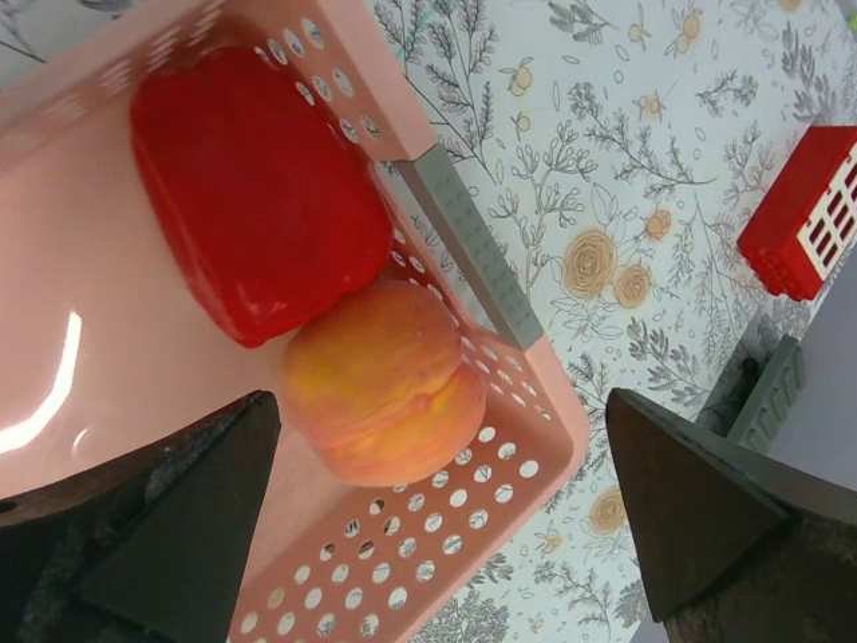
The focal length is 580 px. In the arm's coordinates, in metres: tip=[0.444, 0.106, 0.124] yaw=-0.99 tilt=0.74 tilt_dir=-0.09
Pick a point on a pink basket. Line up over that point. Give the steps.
Pink basket: at (52, 348)
Spot straight below the gripper: (361, 338)
Gap right in the image ≈ -0.094 m
Gap up in the image ≈ -0.005 m
Image right, in the arm's axes = (cos(yaw), sin(yaw)) = (cos(-0.99), sin(-0.99)) = (0.549, -0.836)
Image up, in the arm's axes = (-sin(yaw), cos(yaw)) = (0.836, 0.549)
Move = gap right × image right + gap up × image up = -0.094 × (0.549, -0.836) + (-0.005) × (0.836, 0.549) = (-0.056, 0.076) m
Goal = tip + move = (0.444, 0.106) + (-0.056, 0.076) = (0.388, 0.182) m
Length of the move = √((-0.056)² + 0.076²) = 0.094 m
Already lined up (within 0.02 m)? 0.094 ≥ 0.02, so no
